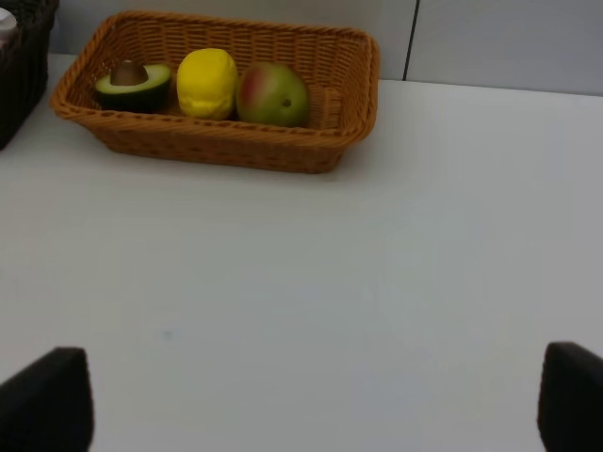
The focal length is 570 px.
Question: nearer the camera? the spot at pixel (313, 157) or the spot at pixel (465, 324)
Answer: spot at pixel (465, 324)

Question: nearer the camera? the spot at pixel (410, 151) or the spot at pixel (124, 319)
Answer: spot at pixel (124, 319)

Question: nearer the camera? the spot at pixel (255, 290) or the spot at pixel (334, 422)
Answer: spot at pixel (334, 422)

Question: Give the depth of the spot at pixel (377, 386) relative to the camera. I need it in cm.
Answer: 38.0

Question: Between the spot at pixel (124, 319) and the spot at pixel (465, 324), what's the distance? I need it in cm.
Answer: 24.9

